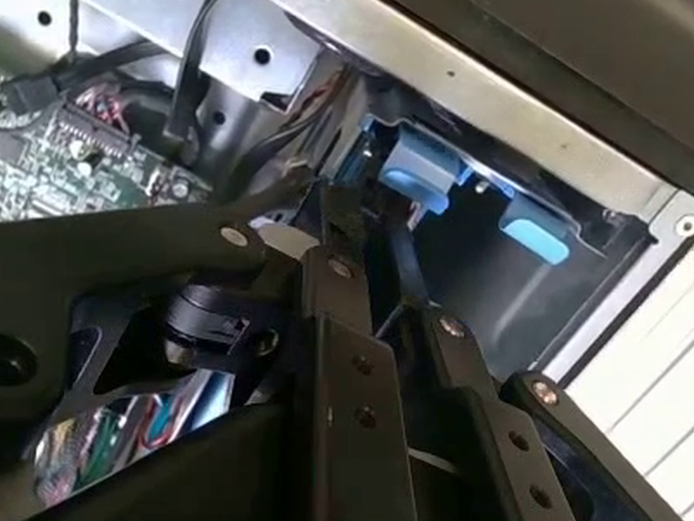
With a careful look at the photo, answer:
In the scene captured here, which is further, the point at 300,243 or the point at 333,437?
the point at 300,243

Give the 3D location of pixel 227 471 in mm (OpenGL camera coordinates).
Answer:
(-13, -23, -74)

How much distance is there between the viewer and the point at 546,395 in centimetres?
11.6

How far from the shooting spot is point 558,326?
17.3 cm

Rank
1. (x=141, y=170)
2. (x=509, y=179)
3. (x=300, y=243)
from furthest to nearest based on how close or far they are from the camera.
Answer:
1. (x=141, y=170)
2. (x=509, y=179)
3. (x=300, y=243)

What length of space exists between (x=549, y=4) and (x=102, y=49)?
0.702ft

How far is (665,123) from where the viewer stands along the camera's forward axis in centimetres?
13.6

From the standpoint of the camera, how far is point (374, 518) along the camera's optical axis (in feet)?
0.225

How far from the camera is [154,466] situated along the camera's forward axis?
71mm

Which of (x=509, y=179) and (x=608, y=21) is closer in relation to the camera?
(x=608, y=21)

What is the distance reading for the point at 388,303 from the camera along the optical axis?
0.442 ft

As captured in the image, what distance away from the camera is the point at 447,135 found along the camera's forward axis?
0.501ft

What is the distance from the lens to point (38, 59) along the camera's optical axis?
28.9cm

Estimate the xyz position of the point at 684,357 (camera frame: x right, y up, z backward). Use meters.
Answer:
(0.176, -0.051, -0.360)

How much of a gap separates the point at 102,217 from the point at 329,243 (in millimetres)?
47

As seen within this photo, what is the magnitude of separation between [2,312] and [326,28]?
8.3 cm

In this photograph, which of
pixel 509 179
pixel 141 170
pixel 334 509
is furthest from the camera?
pixel 141 170

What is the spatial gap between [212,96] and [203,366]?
0.212 metres

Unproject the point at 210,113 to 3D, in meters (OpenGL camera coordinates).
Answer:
(-0.060, 0.064, -0.297)

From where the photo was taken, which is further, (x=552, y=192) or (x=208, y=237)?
(x=552, y=192)

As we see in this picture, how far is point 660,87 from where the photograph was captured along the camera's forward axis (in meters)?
0.134

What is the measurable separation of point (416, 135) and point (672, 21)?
0.054m
